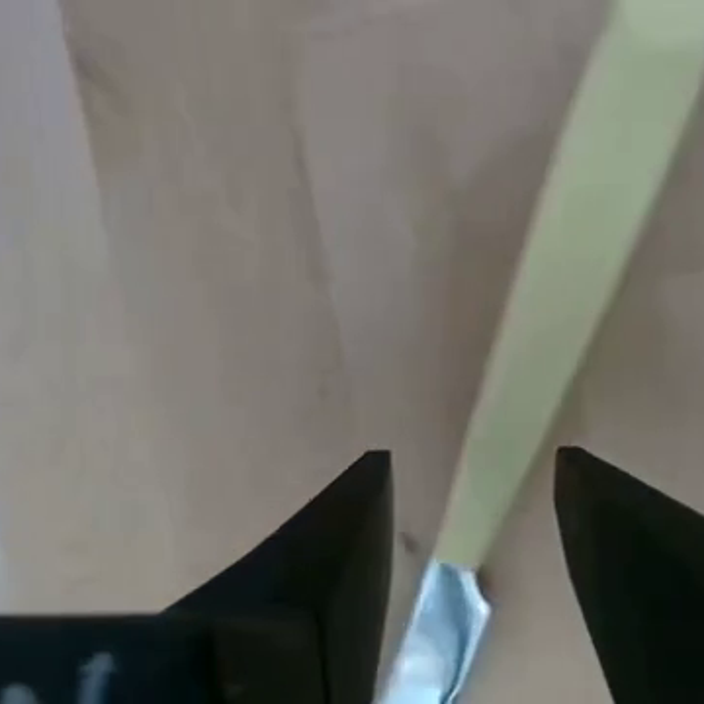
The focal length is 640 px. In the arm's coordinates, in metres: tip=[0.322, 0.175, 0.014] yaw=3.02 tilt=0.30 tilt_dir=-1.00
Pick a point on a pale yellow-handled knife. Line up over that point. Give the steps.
Pale yellow-handled knife: at (562, 294)
Going straight down, the gripper lands at: (470, 464)
Gap right in the image ≈ 0.015 m
Gap up in the image ≈ 0.030 m
Image right, in the arm's axes = (cos(yaw), sin(yaw)) = (cos(3.02), sin(3.02)) = (-0.993, 0.121)
Image up, in the arm's axes = (-sin(yaw), cos(yaw)) = (-0.121, -0.993)
Move = gap right × image right + gap up × image up = 0.015 × (-0.993, 0.121) + 0.030 × (-0.121, -0.993) = (-0.019, -0.028) m
New position = tip + move = (0.322, 0.175) + (-0.019, -0.028) = (0.303, 0.147) m
Length of the move = √((-0.019)² + (-0.028)²) = 0.034 m
Lined up to begin with (within 0.02 m)? 0.034 ≥ 0.02, so no
